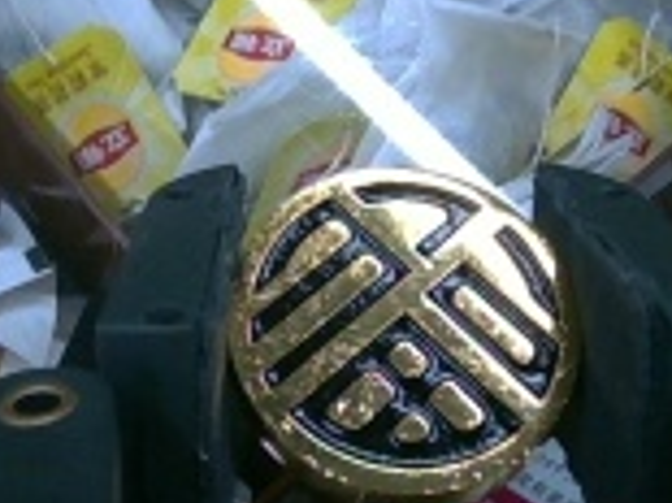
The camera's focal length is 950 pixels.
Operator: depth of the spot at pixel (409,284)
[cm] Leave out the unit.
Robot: 9
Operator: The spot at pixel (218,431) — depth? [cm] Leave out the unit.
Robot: 8
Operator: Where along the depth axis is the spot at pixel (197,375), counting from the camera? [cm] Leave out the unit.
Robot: 7
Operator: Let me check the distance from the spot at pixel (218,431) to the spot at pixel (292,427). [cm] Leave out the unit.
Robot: 1
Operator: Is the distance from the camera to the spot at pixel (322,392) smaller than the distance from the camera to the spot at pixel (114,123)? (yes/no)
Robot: yes
